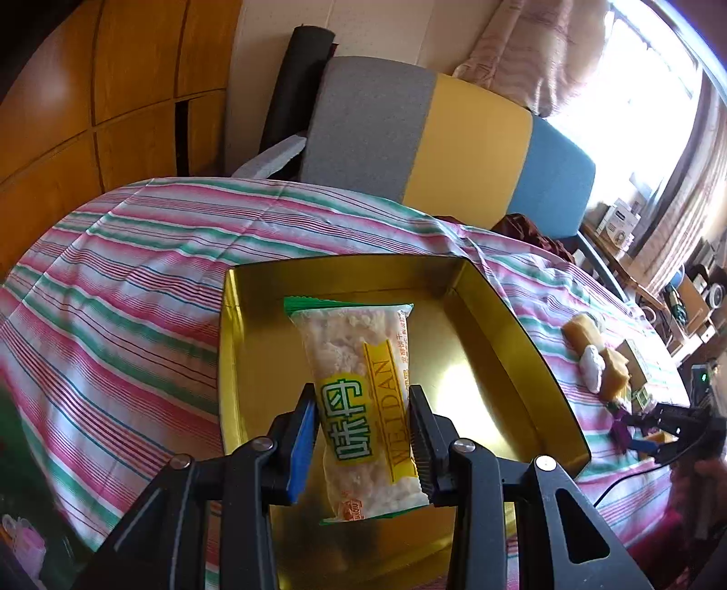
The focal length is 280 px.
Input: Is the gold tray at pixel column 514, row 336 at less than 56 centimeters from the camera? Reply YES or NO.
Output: YES
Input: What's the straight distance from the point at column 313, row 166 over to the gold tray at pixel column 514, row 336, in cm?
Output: 87.6 centimeters
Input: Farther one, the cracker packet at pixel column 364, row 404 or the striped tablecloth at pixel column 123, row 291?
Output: The striped tablecloth
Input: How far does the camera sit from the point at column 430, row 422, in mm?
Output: 88 millimeters
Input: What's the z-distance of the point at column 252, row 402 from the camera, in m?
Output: 0.208 meters
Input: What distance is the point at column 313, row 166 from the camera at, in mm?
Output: 864 millimeters
